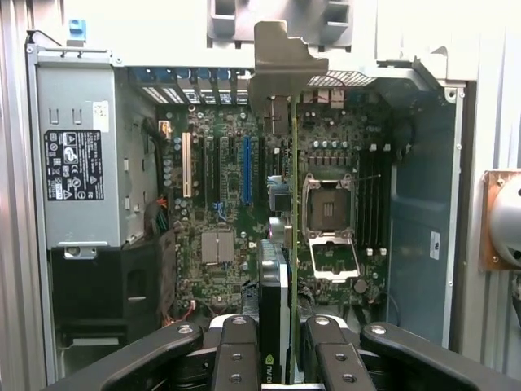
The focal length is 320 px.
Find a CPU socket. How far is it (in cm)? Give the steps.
Location: (328, 199)
Edges: (326, 179), (332, 281)
Size in pixels = sqrt((332 - 326)^2 + (281 - 179)^2) = 102 px
Actual size: about 14.1 cm
Distance = focal length * actual size / size in pixels = 320 * 14.1 / 102 = 44.2 cm
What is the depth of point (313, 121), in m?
0.447
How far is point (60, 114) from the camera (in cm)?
28.5
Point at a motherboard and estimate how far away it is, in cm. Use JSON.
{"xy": [226, 171], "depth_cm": 44.6}
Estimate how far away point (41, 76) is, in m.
0.281
